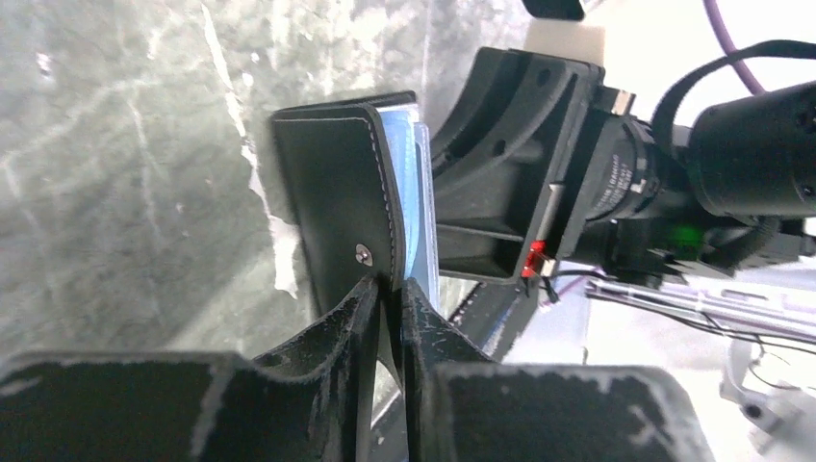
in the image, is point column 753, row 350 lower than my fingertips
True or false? True.
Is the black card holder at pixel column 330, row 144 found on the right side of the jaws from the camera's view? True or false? False
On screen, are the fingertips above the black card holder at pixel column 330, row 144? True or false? False.
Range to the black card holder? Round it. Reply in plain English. Depth: 5 inches.
